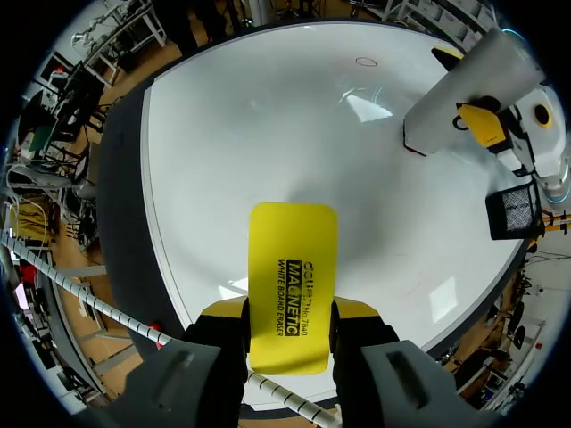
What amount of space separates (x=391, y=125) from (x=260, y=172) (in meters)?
0.17

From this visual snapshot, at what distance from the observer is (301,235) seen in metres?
0.10

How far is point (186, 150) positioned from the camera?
195mm

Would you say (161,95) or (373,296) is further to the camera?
(161,95)

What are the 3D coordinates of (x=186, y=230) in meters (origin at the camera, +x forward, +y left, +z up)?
(0.185, 0.115, -0.013)

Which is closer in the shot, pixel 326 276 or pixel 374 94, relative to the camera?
pixel 326 276

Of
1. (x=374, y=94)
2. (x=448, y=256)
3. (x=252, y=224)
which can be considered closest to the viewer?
(x=252, y=224)

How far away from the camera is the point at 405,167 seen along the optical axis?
182mm

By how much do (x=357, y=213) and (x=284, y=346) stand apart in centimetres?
13.9

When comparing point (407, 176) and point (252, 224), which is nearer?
point (252, 224)

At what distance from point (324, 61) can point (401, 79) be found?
0.408 feet

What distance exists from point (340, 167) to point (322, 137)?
3.9 centimetres

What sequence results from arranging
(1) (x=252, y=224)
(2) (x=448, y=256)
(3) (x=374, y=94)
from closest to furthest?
(1) (x=252, y=224) → (2) (x=448, y=256) → (3) (x=374, y=94)

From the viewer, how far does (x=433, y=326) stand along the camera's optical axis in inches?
6.37

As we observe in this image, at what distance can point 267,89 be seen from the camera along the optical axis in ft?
0.65

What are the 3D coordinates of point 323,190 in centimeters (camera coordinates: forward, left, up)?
(18.3, -3.3, 2.8)

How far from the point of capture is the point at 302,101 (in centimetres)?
19.5

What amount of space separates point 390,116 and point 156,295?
14.88 inches

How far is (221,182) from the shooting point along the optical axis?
7.42 inches

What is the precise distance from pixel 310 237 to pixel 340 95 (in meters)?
0.20

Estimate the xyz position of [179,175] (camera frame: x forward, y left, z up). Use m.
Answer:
(0.192, 0.131, 0.051)

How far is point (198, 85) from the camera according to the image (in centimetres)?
20.7

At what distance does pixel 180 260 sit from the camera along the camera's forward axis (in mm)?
182
